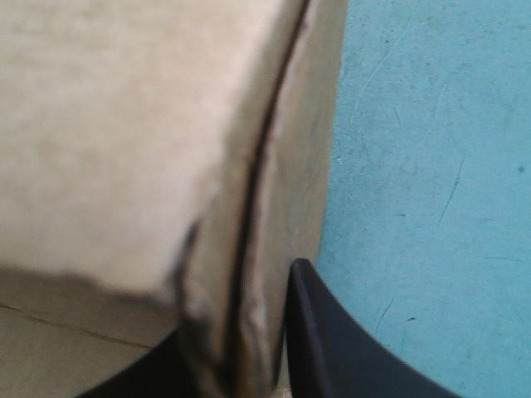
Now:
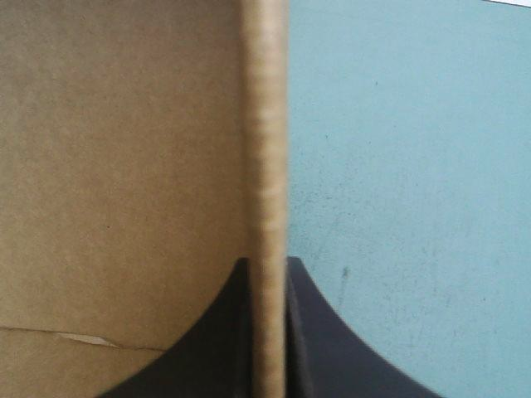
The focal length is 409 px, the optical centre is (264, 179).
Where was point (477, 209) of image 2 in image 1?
out of view
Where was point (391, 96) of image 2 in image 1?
out of view
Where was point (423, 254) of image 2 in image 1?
out of view
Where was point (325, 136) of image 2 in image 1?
out of view
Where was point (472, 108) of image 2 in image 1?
out of view
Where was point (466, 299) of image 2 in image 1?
out of view
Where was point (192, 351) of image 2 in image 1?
on the gripper
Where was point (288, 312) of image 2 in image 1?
on the gripper
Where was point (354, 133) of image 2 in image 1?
out of view
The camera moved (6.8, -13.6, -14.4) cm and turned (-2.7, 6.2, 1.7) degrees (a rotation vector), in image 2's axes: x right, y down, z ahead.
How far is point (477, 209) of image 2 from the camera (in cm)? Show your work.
In image 1: out of view, so can't triangulate
Estimated depth ~ 41.4 cm
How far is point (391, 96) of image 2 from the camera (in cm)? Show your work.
In image 1: out of view, so can't triangulate
Estimated depth ~ 45.4 cm
